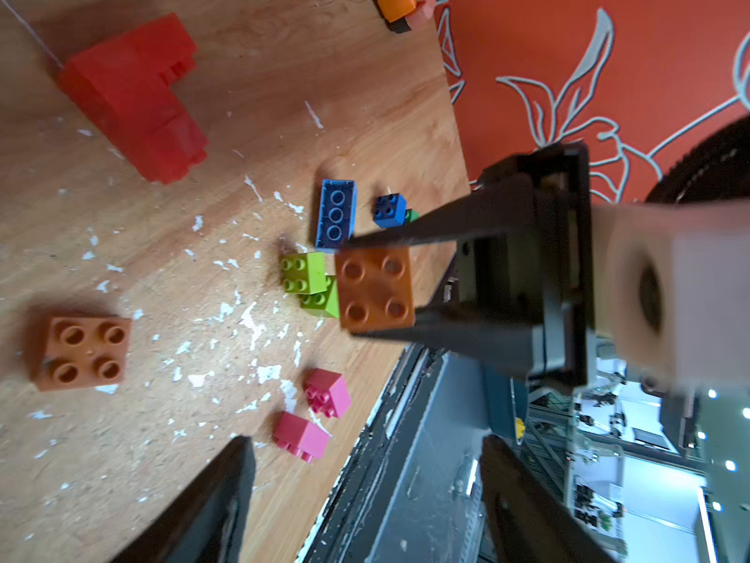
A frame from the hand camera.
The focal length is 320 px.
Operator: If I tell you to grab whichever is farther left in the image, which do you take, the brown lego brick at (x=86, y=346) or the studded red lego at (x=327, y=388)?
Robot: the brown lego brick
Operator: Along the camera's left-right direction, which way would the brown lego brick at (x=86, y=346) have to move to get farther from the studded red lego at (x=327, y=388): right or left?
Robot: left
